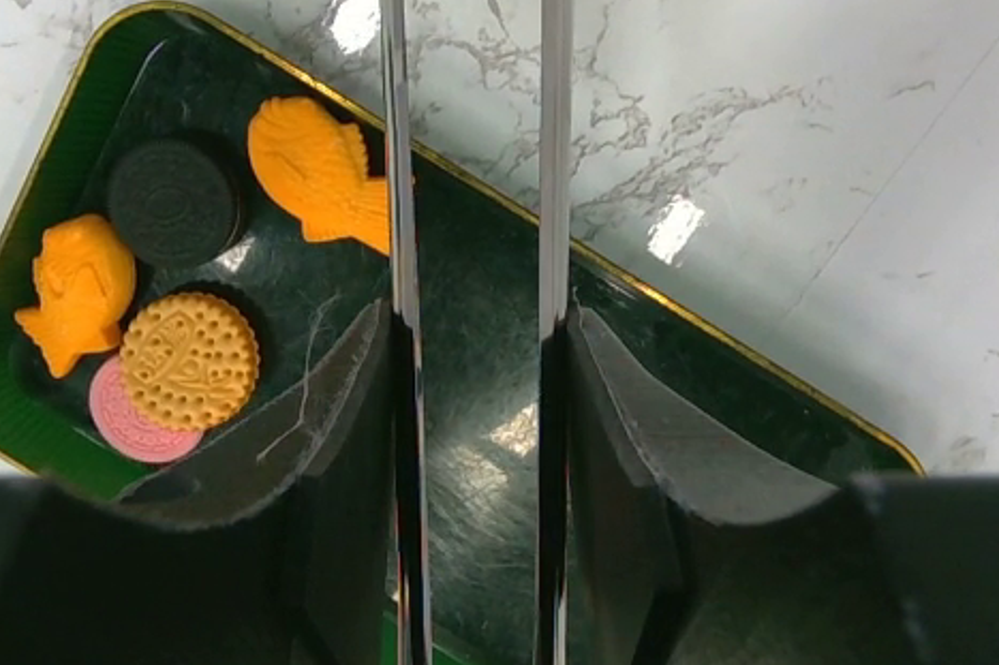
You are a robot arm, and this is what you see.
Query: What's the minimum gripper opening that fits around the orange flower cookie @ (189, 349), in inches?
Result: About 1.9 in
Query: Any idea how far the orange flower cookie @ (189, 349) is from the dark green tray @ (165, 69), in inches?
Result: About 3.8 in
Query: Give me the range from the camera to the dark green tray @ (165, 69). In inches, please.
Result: About 11.1 in
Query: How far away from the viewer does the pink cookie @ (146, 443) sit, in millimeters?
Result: About 308 mm
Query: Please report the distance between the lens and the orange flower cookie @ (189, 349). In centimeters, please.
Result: About 28.9 cm
